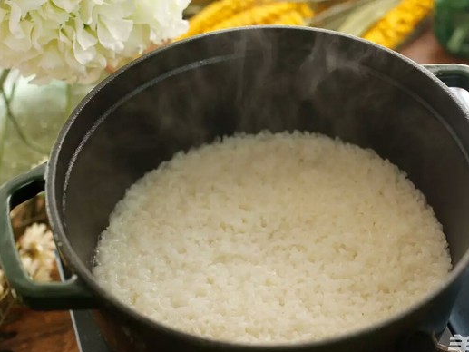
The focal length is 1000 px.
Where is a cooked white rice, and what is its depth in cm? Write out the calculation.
Position in the image: (273, 240)
Edges: (99, 246), (444, 238)
Size in pixels = √((444 - 99)² + (246 - 238)²) = 345 px
Real size ≈ 22.3 cm
Distance = focal length · real size / size in pixels = 1000 · 22.3 / 345 = 64.6 cm
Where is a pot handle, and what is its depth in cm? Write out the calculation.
Position in the image: (12, 258)
Edges: (3, 185), (55, 308)
Size in pixels = √((55 - 3)² + (308 - 185)²) = 134 px
Real size ≈ 7.0 cm
Distance = focal length · real size / size in pixels = 1000 · 7.0 / 134 = 52.2 cm
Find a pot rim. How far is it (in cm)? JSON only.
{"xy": [278, 345], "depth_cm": 47.4}
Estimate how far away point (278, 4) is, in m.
0.777
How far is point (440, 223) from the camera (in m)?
0.651
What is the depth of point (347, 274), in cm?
61.9
